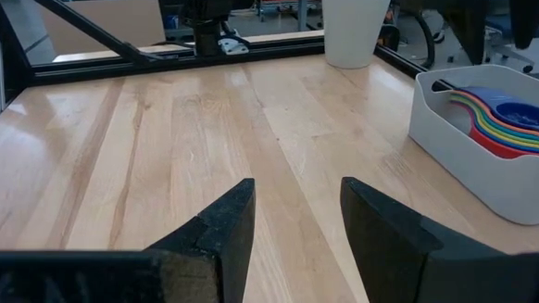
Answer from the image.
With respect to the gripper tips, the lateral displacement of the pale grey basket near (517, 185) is 8.3in to the right.
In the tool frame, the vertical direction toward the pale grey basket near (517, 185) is down.
